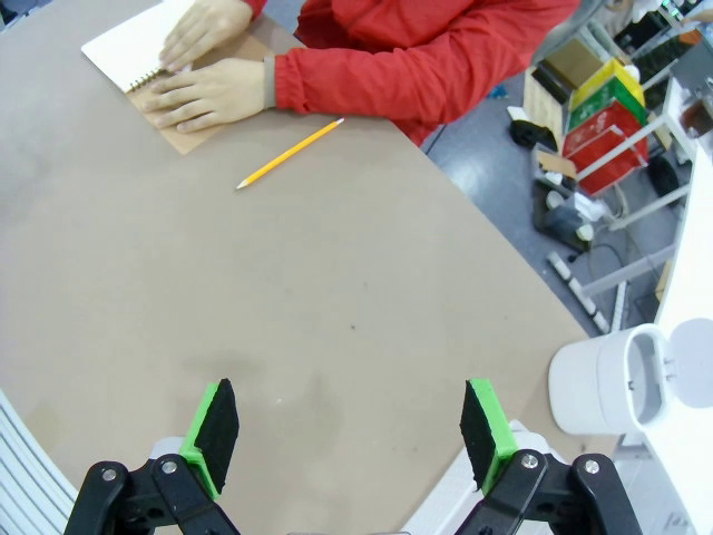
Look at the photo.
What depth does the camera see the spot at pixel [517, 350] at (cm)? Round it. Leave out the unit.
50
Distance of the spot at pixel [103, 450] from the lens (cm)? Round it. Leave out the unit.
32
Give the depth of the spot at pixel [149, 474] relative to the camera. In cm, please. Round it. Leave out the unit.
9
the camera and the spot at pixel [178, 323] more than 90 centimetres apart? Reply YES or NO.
NO.
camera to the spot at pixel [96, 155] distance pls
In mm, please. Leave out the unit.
401
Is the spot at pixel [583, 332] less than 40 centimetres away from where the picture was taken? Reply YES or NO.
NO.
